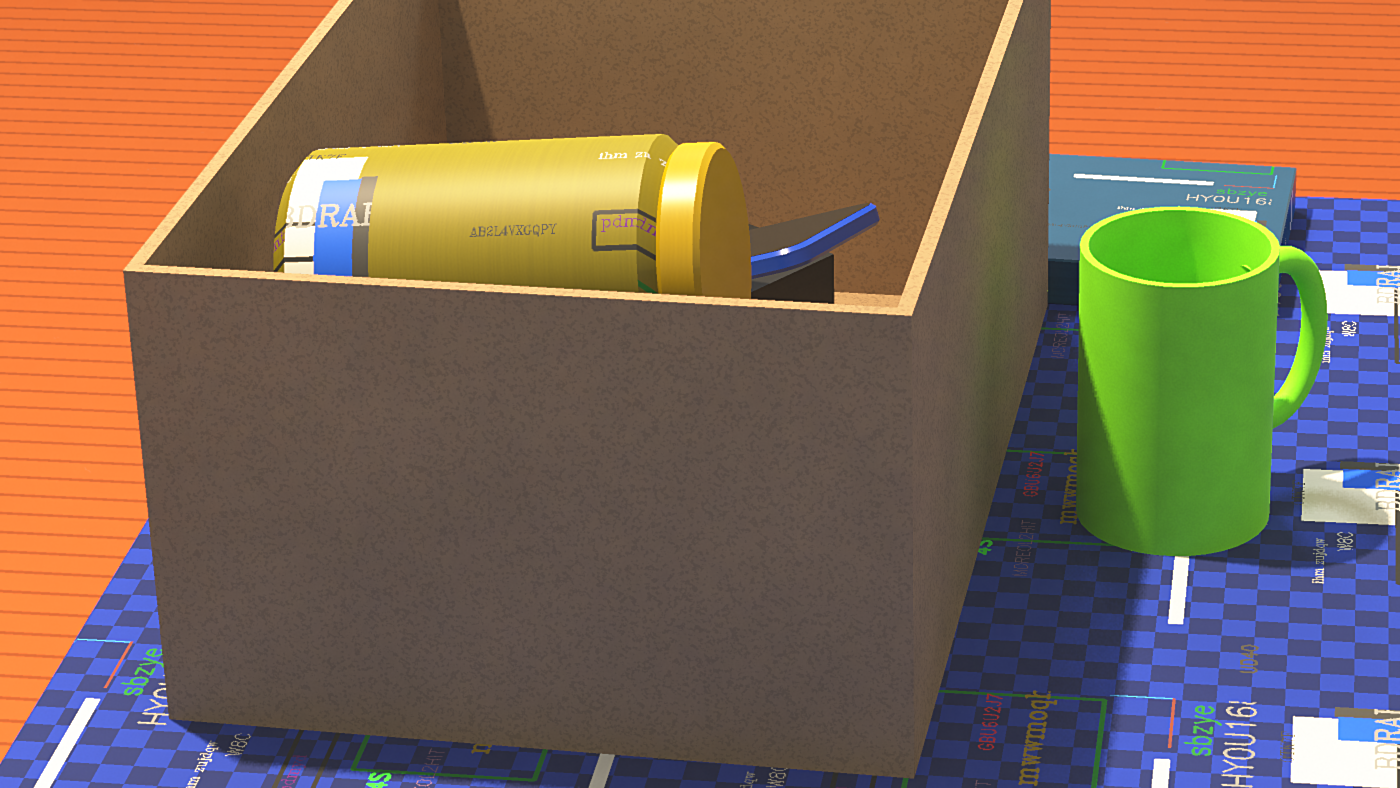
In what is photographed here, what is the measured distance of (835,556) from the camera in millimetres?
1268

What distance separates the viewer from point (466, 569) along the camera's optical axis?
129.7cm

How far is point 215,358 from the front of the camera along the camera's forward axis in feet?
4.202

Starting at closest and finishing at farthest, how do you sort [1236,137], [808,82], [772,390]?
1. [772,390]
2. [808,82]
3. [1236,137]

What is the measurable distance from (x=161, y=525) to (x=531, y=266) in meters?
0.155

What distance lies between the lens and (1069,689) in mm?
1348

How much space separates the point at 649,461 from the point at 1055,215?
44.4 cm

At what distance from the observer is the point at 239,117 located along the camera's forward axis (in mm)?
3718

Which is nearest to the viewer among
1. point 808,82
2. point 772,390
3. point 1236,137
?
point 772,390

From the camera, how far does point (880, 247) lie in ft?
5.349

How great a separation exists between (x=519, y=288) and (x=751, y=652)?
0.146m

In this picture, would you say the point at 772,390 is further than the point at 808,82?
No

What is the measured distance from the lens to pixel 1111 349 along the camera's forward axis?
1.408 meters

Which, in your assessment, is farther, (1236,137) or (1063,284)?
(1236,137)

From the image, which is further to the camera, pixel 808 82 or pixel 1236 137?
pixel 1236 137

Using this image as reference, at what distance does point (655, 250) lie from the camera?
128.0cm

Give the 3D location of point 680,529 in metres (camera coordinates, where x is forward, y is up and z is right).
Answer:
(1.275, -0.044, -0.006)

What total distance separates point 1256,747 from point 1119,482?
15.0cm

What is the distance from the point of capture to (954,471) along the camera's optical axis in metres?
1.356

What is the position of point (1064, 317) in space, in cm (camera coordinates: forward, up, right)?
(162.1, 3.2, 15.2)

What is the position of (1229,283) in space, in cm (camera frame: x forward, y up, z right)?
(138.7, 3.9, 18.8)

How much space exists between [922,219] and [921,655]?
361 millimetres

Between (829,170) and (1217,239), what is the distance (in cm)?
22.4
